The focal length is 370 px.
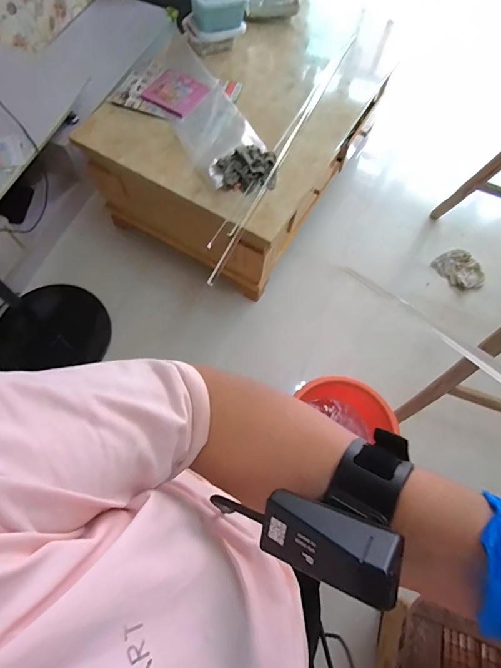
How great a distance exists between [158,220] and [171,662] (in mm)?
1566

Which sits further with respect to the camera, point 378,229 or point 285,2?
point 378,229

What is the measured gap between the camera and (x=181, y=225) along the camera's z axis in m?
1.54

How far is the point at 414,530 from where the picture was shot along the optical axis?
196 millimetres

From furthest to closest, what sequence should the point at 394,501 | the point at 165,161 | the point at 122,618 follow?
the point at 165,161 > the point at 394,501 > the point at 122,618

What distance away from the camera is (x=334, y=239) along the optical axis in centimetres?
185.3

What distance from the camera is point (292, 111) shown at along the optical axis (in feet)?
4.28

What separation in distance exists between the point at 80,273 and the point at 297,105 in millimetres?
1084

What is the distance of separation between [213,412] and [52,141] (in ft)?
5.03

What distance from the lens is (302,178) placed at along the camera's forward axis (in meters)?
1.22

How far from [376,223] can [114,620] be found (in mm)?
1831

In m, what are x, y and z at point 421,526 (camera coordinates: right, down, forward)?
(0.090, 0.102, 0.196)

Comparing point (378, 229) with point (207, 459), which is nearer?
point (207, 459)

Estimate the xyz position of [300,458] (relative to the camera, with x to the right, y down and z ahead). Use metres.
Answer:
(0.032, 0.081, 0.242)

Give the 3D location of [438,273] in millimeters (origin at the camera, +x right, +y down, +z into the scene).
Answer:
(841, -272, 1653)

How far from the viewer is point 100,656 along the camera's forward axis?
14.2cm

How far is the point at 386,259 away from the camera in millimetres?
1744

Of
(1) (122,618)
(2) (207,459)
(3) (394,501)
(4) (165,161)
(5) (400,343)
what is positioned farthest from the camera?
(5) (400,343)

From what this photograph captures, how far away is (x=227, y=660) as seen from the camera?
186 millimetres

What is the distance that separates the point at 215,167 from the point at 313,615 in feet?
3.82

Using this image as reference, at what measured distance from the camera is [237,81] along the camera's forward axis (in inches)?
51.98

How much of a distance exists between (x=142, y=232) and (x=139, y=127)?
452 mm

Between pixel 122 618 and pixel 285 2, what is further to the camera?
pixel 285 2
